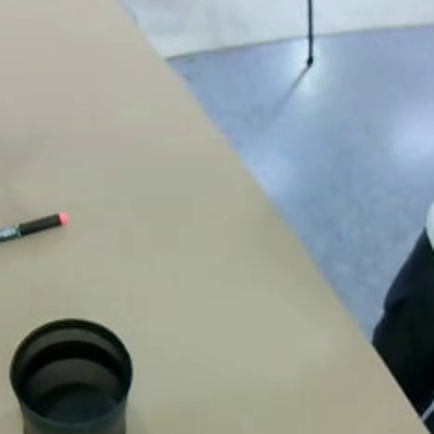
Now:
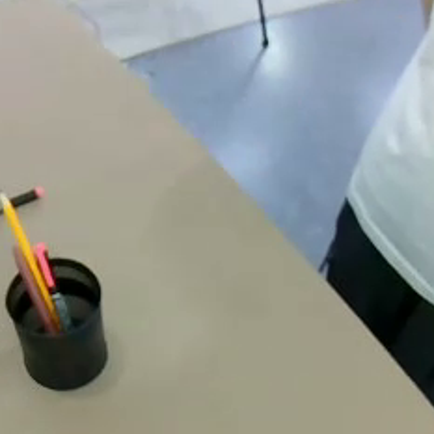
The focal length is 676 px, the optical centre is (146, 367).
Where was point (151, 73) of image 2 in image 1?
[188, 77]
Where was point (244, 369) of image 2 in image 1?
out of view
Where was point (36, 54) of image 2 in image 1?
[78, 48]
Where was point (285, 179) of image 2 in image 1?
[317, 209]
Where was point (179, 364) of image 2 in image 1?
out of view
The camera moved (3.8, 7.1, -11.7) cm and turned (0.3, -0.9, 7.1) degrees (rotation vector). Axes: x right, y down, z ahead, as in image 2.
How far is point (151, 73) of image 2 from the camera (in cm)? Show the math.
Match in image 1: (188, 77)
Lens distortion: too large to triangulate
Depth ~ 236.0 cm
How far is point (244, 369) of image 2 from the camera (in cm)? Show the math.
Match in image 1: out of view, so can't triangulate
Depth ~ 64.8 cm
